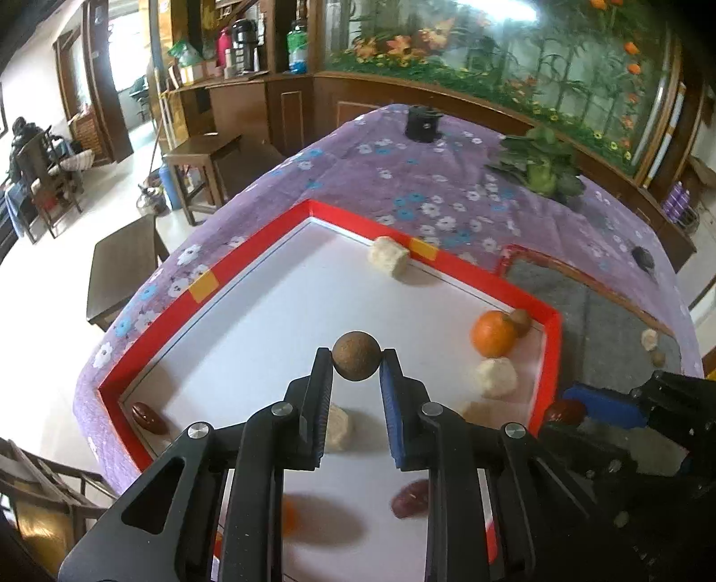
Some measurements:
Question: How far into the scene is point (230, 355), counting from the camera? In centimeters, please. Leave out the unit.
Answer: 17.8

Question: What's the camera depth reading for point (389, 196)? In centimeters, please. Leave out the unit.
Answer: 31.7

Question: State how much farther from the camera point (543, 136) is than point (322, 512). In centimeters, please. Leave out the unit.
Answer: 18.9

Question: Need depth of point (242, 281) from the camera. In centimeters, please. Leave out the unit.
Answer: 21.9

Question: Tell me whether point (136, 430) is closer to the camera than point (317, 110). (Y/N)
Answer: Y.

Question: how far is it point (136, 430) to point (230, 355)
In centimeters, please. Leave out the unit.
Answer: 9.7

